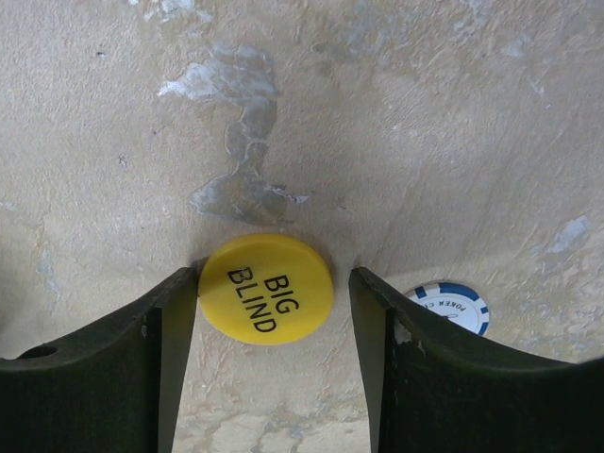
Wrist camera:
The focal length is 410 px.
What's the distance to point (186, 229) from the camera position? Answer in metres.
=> 0.140 m
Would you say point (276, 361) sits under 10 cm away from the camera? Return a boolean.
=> false
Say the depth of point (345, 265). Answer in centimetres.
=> 15.0 cm
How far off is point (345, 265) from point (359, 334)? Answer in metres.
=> 0.027 m
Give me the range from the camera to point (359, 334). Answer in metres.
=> 0.133 m
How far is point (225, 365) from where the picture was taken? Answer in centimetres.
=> 17.6 cm
